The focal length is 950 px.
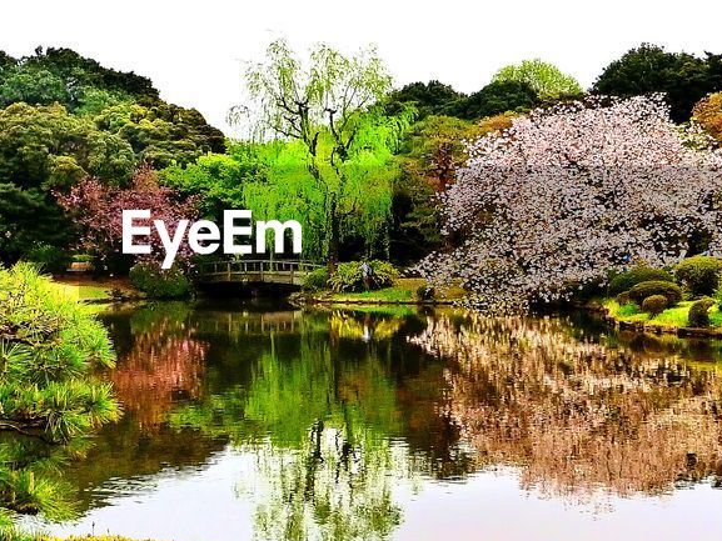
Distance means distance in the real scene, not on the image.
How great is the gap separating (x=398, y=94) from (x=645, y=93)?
11.1 meters

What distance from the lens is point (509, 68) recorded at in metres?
48.4

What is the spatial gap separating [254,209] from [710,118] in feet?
45.3

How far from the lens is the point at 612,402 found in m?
10.5

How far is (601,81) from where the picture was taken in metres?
38.2

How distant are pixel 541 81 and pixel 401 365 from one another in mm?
35211

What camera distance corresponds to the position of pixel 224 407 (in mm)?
10633

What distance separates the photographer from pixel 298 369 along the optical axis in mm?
13544

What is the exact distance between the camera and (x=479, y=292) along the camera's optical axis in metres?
22.4

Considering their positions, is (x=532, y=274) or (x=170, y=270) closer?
(x=532, y=274)

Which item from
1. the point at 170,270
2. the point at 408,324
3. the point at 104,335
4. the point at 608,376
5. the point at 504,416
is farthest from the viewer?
the point at 170,270

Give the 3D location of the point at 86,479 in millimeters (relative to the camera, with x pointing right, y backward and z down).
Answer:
(-2134, -7374, 1618)

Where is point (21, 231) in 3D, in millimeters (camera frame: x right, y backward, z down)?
(-9423, -25972, -1089)

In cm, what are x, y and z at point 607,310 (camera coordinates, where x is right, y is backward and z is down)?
(519, -2040, 82)

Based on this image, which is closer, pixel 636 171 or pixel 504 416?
pixel 504 416

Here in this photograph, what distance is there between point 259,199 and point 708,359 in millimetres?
15282

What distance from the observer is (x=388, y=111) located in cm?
3155

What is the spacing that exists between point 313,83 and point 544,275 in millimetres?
8199

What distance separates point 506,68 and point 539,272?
29173mm

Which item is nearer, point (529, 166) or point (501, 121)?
point (529, 166)

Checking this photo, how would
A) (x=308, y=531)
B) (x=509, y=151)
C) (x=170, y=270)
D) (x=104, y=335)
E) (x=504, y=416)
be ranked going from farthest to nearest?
(x=170, y=270) → (x=509, y=151) → (x=504, y=416) → (x=308, y=531) → (x=104, y=335)

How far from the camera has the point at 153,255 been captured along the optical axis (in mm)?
27108

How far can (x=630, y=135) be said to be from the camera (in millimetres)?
21730
